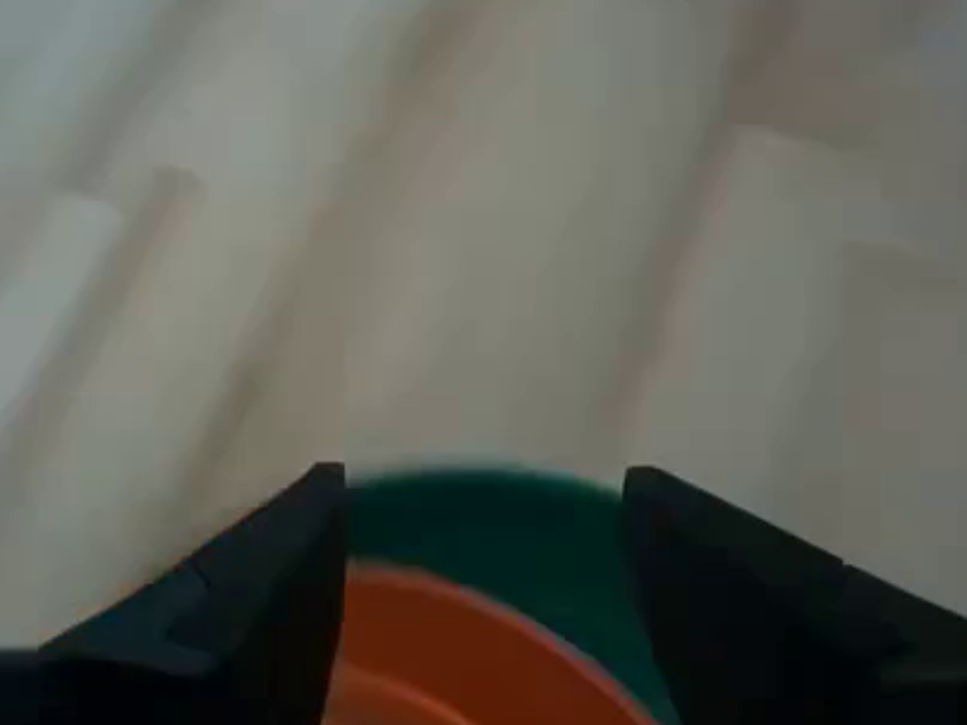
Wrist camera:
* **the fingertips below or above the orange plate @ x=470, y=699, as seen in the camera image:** above
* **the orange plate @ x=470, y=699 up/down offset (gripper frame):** down by 0.11 m
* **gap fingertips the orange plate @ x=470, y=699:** 0.14 m
